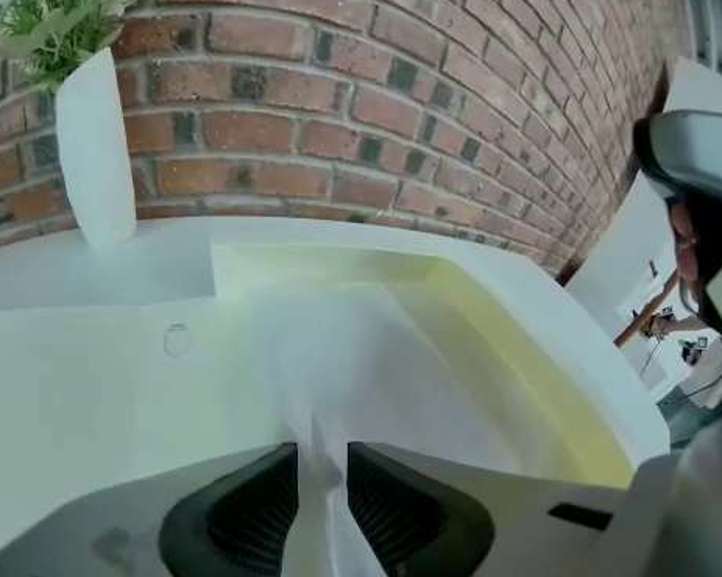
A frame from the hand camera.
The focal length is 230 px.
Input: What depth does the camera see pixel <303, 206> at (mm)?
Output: 342
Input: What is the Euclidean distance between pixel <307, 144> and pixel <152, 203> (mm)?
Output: 217
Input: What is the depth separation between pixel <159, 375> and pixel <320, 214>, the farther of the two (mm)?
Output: 264
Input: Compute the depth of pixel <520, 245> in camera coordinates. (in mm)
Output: 679
